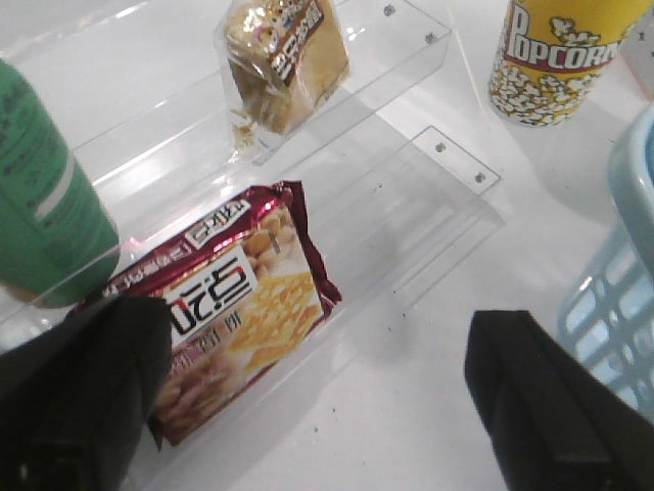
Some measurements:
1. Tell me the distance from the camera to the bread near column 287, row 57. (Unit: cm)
roughly 28.0 centimeters
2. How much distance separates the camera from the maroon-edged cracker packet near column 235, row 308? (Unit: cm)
roughly 28.6 centimeters
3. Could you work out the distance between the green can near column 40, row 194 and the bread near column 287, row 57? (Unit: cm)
roughly 14.4 centimeters
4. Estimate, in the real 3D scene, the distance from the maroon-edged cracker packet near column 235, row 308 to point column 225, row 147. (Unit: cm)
roughly 21.8 centimeters
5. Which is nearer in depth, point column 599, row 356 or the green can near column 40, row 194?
the green can near column 40, row 194
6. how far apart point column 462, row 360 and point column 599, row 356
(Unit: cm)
roughly 8.9 centimeters
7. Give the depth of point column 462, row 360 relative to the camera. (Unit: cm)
roughly 36.0 centimeters
